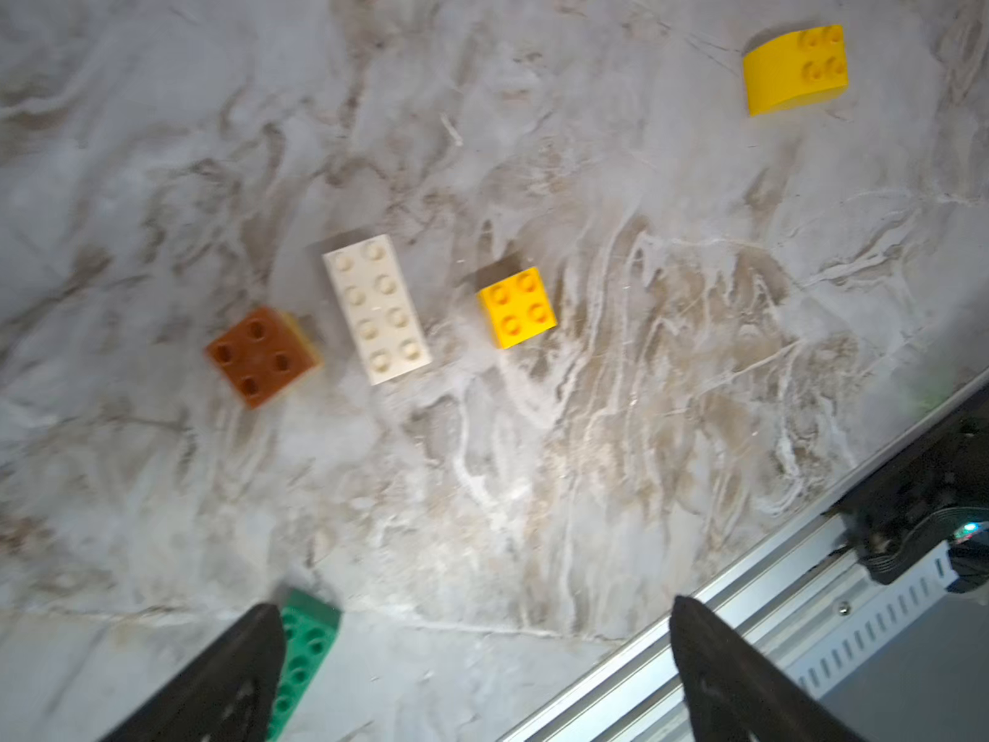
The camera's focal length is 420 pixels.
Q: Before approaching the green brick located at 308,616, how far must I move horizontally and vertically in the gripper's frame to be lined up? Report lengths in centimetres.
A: Left by 8.7 centimetres, down by 10.8 centimetres.
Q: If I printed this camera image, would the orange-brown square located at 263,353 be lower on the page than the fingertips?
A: No.
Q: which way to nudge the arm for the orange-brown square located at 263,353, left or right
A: Left.
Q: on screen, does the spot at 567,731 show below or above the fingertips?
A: Below.
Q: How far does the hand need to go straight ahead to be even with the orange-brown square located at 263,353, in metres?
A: 0.105 metres.
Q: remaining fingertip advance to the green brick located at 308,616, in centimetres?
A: 7.9 centimetres.
